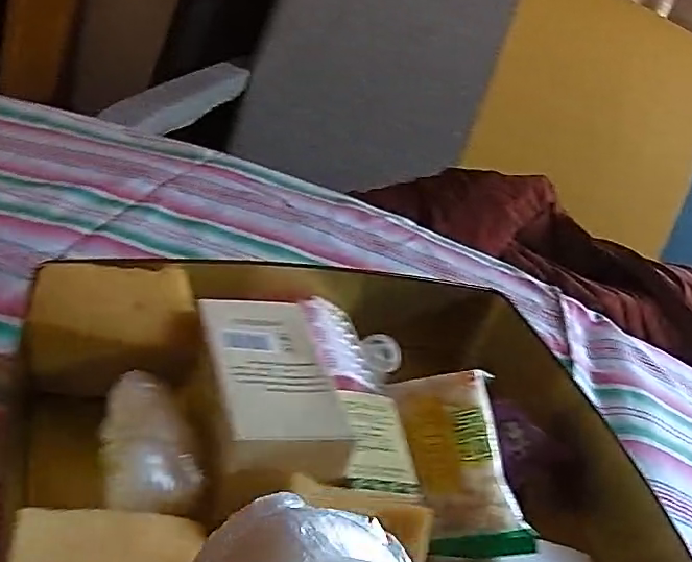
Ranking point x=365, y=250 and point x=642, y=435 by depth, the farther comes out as point x=365, y=250.
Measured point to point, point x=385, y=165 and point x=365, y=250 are 58.5 centimeters apart.
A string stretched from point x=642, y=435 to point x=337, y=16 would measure 85.4 centimeters.
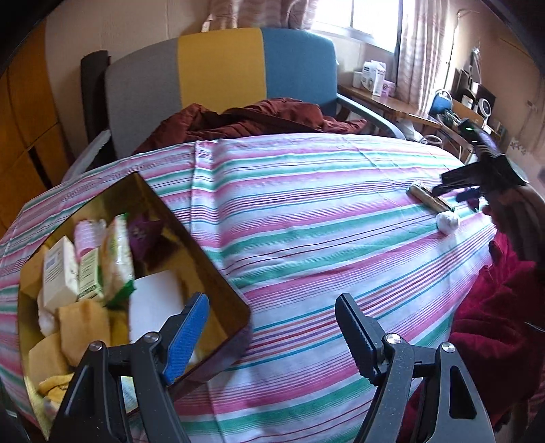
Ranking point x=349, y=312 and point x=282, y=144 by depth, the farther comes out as point x=282, y=144.
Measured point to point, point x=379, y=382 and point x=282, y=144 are 42.7 centimeters apart.
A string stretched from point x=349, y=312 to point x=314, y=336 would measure 9.4 centimeters.
